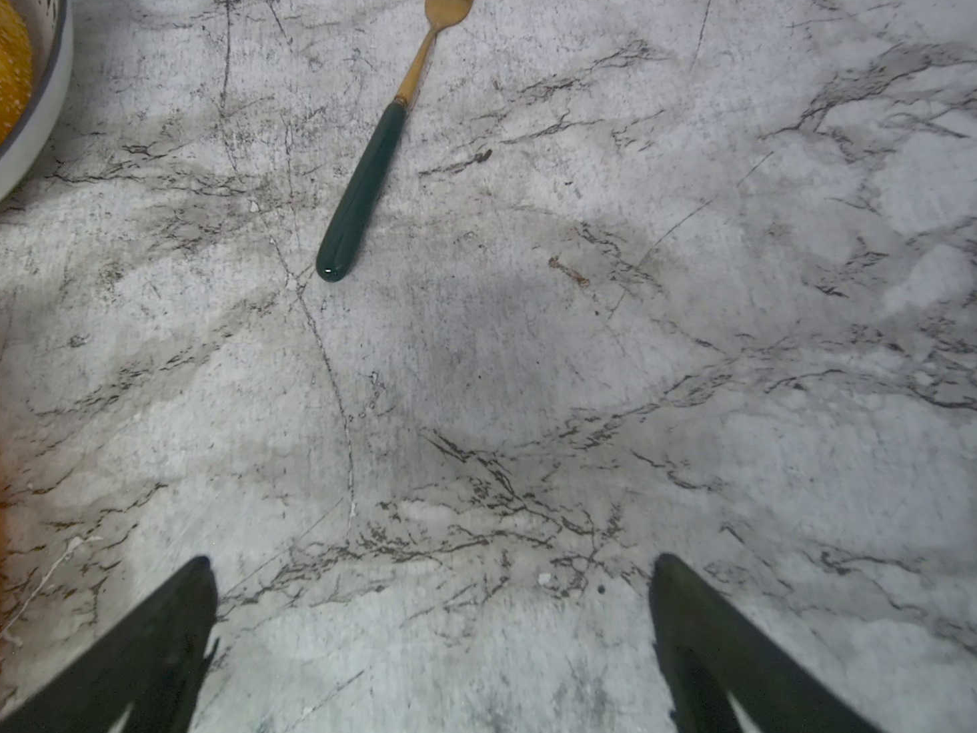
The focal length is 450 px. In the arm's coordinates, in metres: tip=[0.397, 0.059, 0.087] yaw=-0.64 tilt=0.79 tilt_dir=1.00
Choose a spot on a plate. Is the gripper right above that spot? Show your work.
Plate: pixel (45, 101)
Going straight down, the gripper lands at: (451, 546)
Gap right in the picture ≈ -0.171 m
Gap up in the picture ≈ 0.164 m
Picture right, in the arm's axes = (cos(yaw), sin(yaw)) = (cos(-0.64), sin(-0.64)) = (0.802, -0.597)
Picture up, in the arm's axes = (-sin(yaw), cos(yaw)) = (0.597, 0.802)
Move = gap right · picture right + gap up · picture up = -0.171 · (0.802, -0.597) + 0.164 · (0.597, 0.802) = (-0.039, 0.234) m
New position = tip + move = (0.397, 0.059) + (-0.039, 0.234) = (0.358, 0.293) m
Distance to move = √((-0.039)² + 0.234²) = 0.237 m
Lined up (within 0.02 m)? 0.237 ≥ 0.02, so no
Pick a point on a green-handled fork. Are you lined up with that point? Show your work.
Green-handled fork: pixel (371, 171)
Going straight down, the gripper lands at: (451, 546)
Gap right in the picture ≈ -0.034 m
Gap up in the picture ≈ 0.145 m
Picture right, in the arm's axes = (cos(yaw), sin(yaw)) = (cos(-0.64), sin(-0.64)) = (0.802, -0.597)
Picture up, in the arm's axes = (-sin(yaw), cos(yaw)) = (0.597, 0.802)
Move = gap right · picture right + gap up · picture up = -0.034 · (0.802, -0.597) + 0.145 · (0.597, 0.802) = (0.059, 0.137) m
New position = tip + move = (0.397, 0.059) + (0.059, 0.137) = (0.456, 0.196) m
Distance to move = √(0.059² + 0.137²) = 0.149 m
Lined up (within 0.02 m)? 0.149 ≥ 0.02, so no
